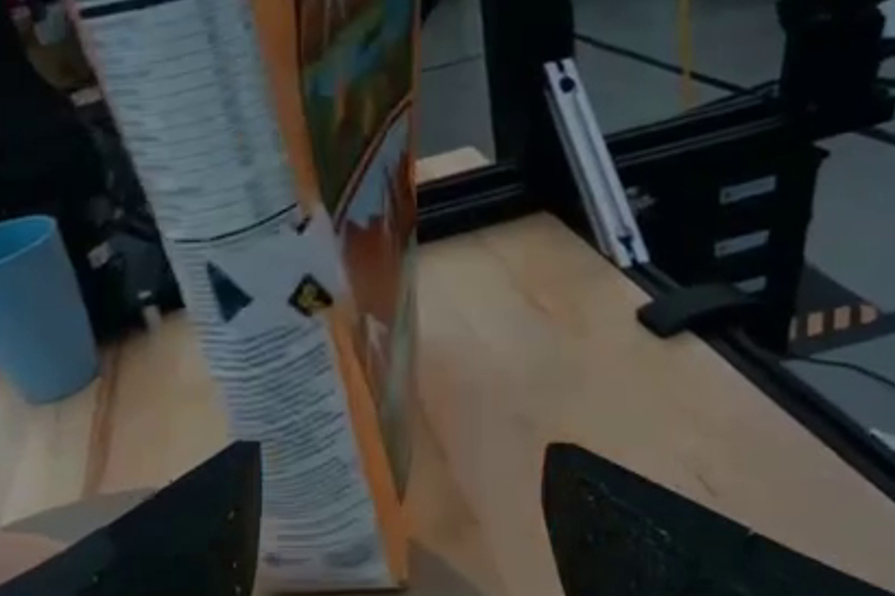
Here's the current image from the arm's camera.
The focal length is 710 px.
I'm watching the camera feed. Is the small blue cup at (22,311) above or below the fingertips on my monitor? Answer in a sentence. In the picture, the small blue cup at (22,311) is above the fingertips.
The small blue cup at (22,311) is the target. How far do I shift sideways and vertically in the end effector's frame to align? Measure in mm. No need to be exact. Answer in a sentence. Shift 208 mm left and 62 mm down.
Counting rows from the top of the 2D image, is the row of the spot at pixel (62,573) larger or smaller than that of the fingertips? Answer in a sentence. The row number is larger for the spot at pixel (62,573).
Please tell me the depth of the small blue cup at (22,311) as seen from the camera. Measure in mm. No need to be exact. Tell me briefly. Looks like 422 mm.
